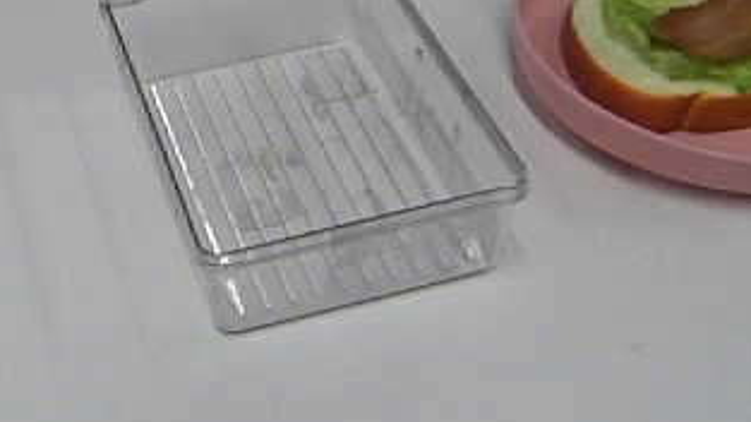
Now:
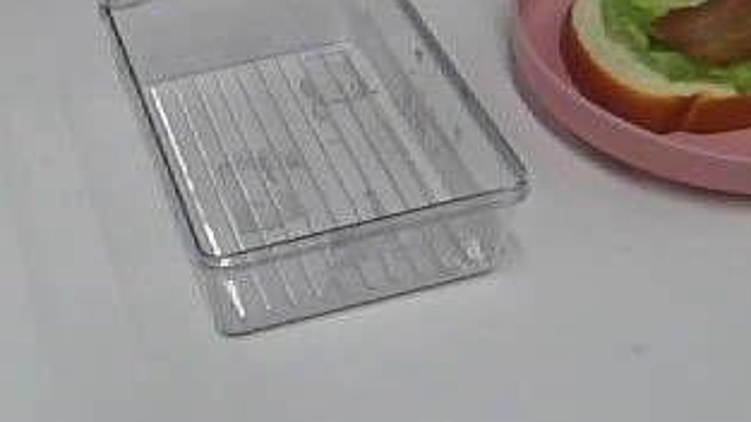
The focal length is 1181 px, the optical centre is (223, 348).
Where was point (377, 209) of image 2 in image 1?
[377, 208]
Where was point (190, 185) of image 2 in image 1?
[190, 183]
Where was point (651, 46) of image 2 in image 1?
[651, 45]
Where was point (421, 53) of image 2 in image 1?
[421, 52]
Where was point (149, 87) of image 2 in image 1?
[149, 84]
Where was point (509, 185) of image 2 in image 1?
[509, 184]
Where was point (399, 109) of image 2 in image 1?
[399, 107]
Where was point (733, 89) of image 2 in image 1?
[733, 89]
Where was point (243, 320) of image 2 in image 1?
[243, 318]
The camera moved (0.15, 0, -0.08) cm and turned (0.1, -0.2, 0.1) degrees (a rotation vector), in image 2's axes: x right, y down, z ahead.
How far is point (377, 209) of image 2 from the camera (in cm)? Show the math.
Match in image 1: (377, 208)
Lens distortion: small
Corrected for the turn = (377, 208) rotated by (-0.1, 0.2, -0.1) degrees = (381, 210)
Disparity in x = 381 - 377 = 4 px, too small to triangulate
Depth by eye ≈ 51.7 cm
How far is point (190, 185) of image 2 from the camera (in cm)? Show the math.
Match in image 1: (190, 183)
Lens distortion: small
Corrected for the turn = (190, 183) rotated by (-0.1, 0.2, -0.1) degrees = (194, 185)
Disparity in x = 194 - 190 = 4 px, too small to triangulate
Depth by eye ≈ 53.1 cm
